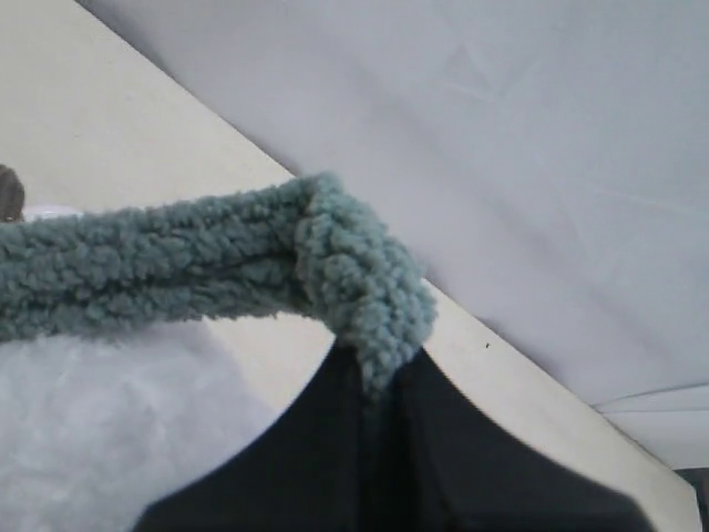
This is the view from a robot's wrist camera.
depth to the surface at [520, 147]: 431 mm
the surface at [267, 354] distance from viewpoint: 399 mm
the surface at [284, 325] depth estimate: 420 mm
the surface at [433, 222] distance to camera: 506 mm
depth of the surface at [261, 47]: 413 mm
